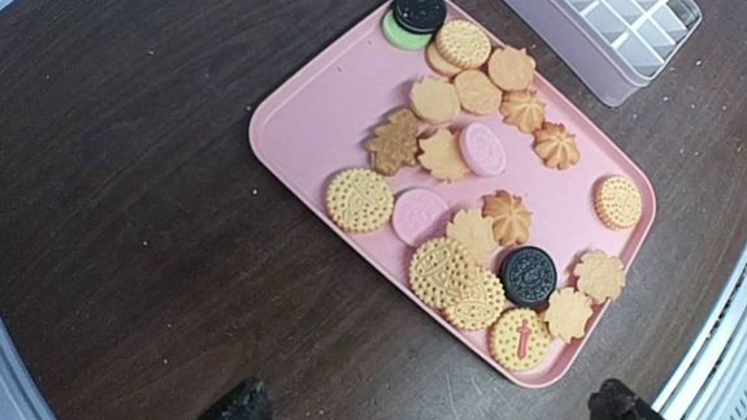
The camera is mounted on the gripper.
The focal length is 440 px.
[request] If the pink tray at x=309, y=131 marks the destination, how far should the white divided box at x=611, y=12 travel left/right, up/down and forward/back as the camera sees it?
a: left 26.4 cm, up 12.3 cm, back 4.8 cm
b: left 26.4 cm, down 12.3 cm, back 4.8 cm
c: right 26.4 cm, down 12.3 cm, back 4.8 cm
d: right 26.4 cm, up 12.3 cm, back 4.8 cm
[reply] b
[request] To put the white divided box at x=611, y=12 where the round golden cookie at x=359, y=196 is, should it go right or left in the photo?
a: left
b: right
[reply] a
[request] Tell me whether the white divided box at x=611, y=12 needs to go down or up in the image to reach the round golden cookie at x=359, y=196.
a: down
b: up
[reply] a
[request] i'm wondering: would 50 cm forward take the fingertips past the round golden cookie at x=359, y=196?
a: No
b: Yes
[reply] b
